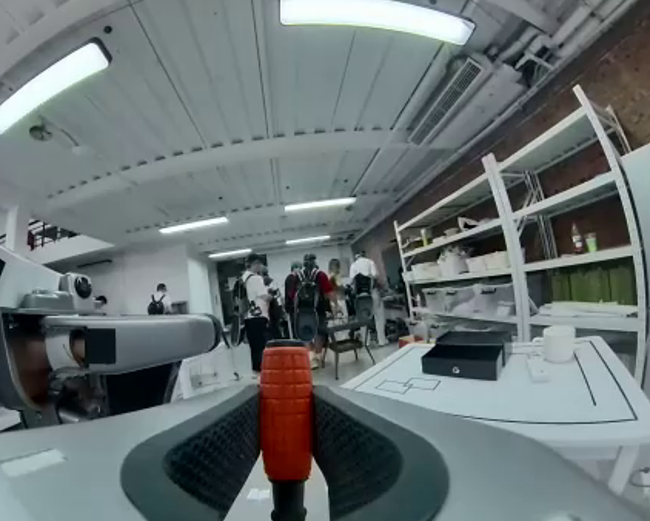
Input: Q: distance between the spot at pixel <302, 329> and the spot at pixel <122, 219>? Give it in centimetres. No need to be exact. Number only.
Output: 383
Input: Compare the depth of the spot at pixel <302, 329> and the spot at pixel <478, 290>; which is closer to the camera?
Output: spot at pixel <478, 290>
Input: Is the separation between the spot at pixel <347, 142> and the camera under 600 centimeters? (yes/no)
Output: yes
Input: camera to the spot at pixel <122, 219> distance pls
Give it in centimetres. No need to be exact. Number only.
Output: 331
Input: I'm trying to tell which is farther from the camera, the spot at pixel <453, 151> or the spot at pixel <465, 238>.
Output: spot at pixel <453, 151>
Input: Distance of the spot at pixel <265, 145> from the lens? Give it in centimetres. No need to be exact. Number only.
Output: 252
